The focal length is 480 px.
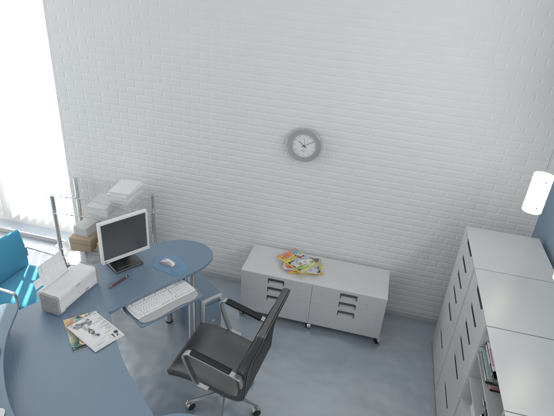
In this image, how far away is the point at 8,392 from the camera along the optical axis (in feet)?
8.20

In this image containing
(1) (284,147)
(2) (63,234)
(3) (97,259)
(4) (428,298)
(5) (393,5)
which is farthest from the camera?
(2) (63,234)

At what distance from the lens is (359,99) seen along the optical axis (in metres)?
3.65

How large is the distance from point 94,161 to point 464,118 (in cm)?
325

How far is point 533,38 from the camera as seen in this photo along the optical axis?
10.5 ft

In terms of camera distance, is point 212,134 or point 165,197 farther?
point 165,197

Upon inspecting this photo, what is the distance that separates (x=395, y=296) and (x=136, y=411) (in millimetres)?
2639

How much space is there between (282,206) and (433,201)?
50.1 inches

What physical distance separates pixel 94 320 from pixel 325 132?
7.15 feet

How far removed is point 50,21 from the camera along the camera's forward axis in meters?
3.98

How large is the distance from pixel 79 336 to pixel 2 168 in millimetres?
2812

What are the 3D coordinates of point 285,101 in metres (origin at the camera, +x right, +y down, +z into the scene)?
(0.07, -0.84, 3.80)

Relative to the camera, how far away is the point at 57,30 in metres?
4.00

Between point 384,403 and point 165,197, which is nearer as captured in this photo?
point 384,403

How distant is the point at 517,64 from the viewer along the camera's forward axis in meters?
3.29

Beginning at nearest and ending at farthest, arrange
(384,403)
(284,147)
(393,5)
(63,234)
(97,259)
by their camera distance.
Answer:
(393,5), (384,403), (284,147), (97,259), (63,234)

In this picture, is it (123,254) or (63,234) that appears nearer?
(123,254)

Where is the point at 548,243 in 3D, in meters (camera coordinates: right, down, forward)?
(1.95, 0.25, 3.44)

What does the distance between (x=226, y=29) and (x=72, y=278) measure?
6.97ft

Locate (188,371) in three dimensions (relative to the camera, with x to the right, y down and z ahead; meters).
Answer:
(-0.56, 1.02, 3.00)

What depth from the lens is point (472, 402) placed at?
9.43ft

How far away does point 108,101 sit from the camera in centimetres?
418

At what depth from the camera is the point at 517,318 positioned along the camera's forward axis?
2715 millimetres
